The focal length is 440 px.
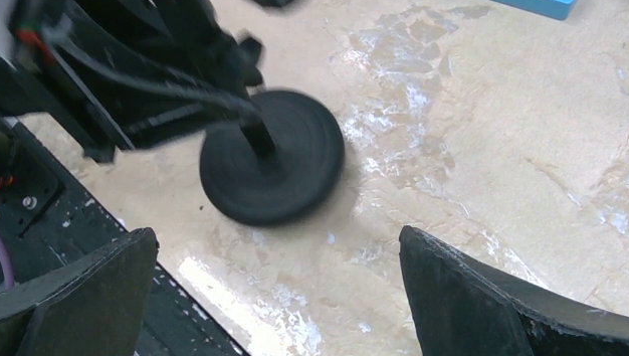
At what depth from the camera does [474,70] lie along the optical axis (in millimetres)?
356

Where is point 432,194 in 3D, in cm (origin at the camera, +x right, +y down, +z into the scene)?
(8.6, 1.2, 33.1)

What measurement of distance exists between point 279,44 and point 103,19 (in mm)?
226

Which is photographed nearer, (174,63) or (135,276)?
(135,276)

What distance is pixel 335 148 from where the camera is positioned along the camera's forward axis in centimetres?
32.7

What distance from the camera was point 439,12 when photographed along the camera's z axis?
0.382m

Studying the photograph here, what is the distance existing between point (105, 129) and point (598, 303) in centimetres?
31.3

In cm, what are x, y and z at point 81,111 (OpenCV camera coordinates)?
(-12.2, -3.5, 21.9)

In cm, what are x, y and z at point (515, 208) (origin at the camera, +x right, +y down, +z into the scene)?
(13.8, 2.1, 31.2)

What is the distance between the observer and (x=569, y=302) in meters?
0.090

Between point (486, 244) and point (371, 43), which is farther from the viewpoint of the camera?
point (371, 43)

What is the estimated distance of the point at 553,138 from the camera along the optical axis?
1.058ft

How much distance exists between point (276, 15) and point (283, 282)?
259 millimetres

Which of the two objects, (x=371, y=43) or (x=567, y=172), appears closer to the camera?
(x=567, y=172)

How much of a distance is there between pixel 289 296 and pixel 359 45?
223 millimetres

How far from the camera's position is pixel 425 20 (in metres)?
0.383

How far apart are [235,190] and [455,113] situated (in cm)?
18.1

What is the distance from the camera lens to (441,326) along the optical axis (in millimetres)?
113

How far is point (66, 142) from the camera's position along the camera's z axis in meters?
0.452

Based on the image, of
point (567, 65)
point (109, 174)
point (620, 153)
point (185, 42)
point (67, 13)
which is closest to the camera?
point (67, 13)

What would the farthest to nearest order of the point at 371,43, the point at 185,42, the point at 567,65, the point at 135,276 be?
the point at 371,43 → the point at 567,65 → the point at 185,42 → the point at 135,276

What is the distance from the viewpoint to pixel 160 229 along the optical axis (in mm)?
383

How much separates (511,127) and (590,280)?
115 millimetres
